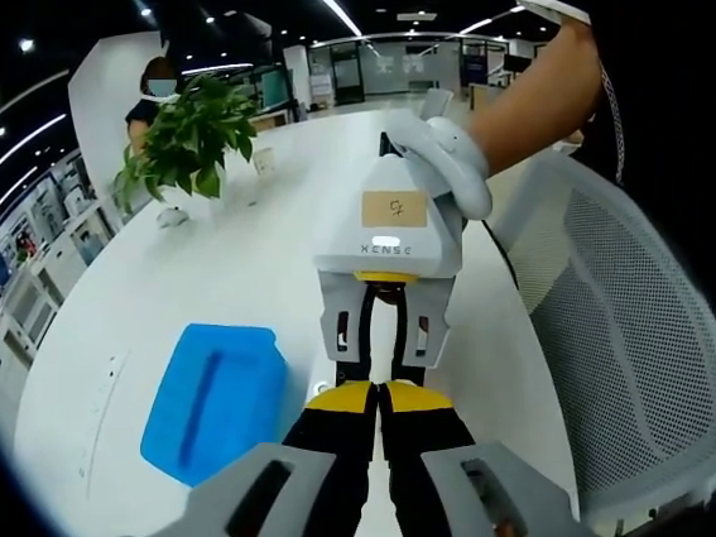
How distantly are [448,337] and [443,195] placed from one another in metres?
0.198

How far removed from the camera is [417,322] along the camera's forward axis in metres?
0.161

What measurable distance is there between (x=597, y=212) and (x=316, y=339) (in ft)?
1.162

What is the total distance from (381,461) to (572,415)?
0.213 m

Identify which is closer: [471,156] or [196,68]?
[471,156]

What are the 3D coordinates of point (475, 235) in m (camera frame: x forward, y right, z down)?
(0.382, 0.181, -0.050)

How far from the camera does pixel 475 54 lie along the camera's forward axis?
402.6cm

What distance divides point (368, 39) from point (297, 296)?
6.848 metres

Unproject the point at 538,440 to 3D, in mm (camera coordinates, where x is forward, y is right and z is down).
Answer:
(157, 154, 154)

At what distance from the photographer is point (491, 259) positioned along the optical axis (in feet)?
1.103

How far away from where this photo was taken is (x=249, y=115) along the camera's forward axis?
48.7 cm

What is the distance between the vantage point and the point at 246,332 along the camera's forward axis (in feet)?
0.789

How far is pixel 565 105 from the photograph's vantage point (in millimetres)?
146

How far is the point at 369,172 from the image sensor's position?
4.05 inches

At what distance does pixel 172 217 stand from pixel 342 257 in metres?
0.723

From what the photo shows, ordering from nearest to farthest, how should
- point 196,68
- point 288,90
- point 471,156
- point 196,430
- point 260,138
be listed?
point 471,156 < point 196,430 < point 260,138 < point 288,90 < point 196,68

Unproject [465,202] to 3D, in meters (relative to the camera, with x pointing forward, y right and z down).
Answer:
(0.100, 0.043, -0.027)

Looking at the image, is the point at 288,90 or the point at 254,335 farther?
the point at 288,90

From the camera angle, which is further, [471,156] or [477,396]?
[477,396]

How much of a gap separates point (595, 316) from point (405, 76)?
6766mm

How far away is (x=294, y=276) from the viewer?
0.375m

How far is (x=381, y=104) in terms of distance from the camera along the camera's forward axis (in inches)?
201.47

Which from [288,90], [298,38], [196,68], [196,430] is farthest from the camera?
[298,38]
